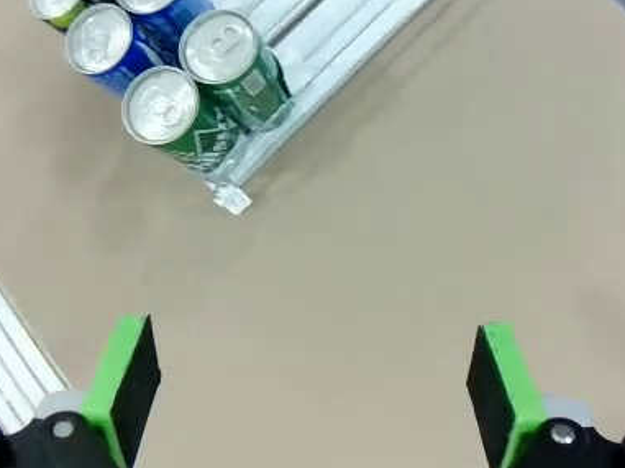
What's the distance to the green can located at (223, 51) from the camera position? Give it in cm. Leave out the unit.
37.2
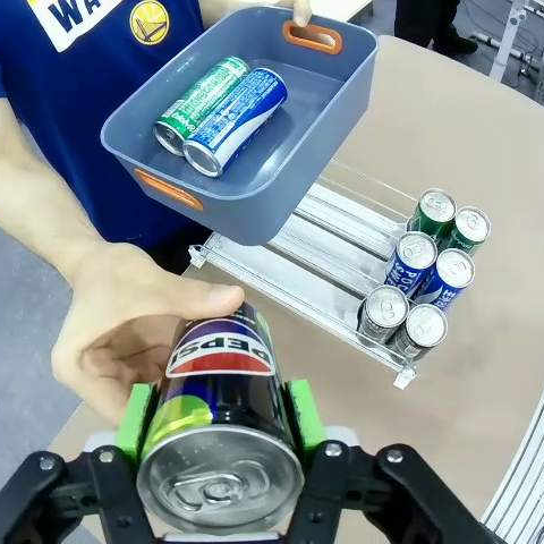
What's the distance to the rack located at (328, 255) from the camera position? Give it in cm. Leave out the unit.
61.6
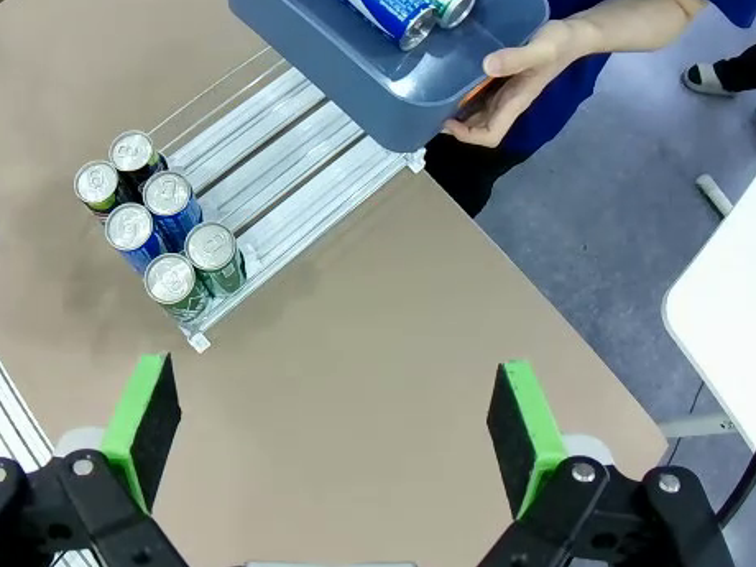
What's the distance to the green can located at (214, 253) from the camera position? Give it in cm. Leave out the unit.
58.9
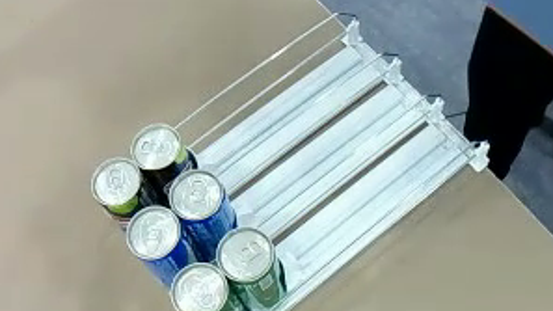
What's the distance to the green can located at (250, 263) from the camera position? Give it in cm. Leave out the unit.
59.1
